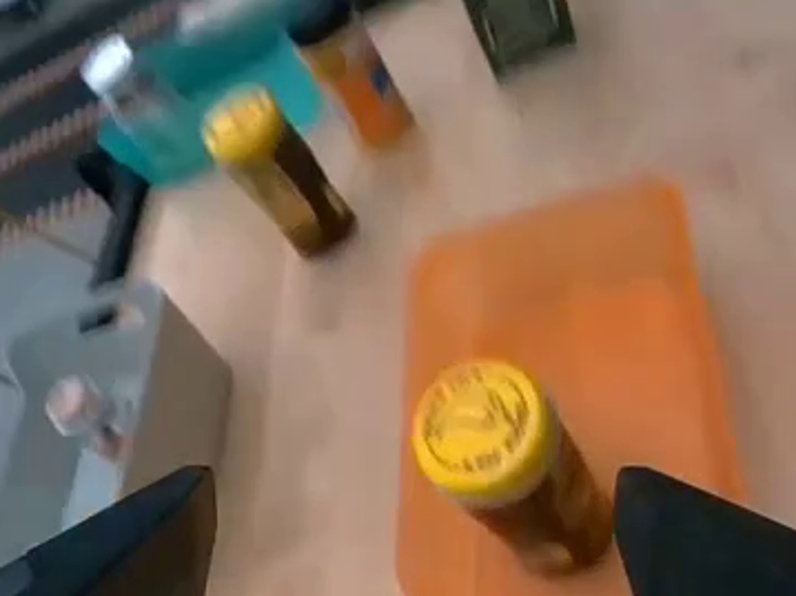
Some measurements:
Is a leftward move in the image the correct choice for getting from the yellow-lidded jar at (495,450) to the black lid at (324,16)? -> yes
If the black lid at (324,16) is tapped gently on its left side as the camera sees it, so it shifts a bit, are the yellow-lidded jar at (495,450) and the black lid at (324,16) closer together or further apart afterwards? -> closer together
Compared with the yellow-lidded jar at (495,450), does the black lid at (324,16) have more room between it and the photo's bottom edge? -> yes
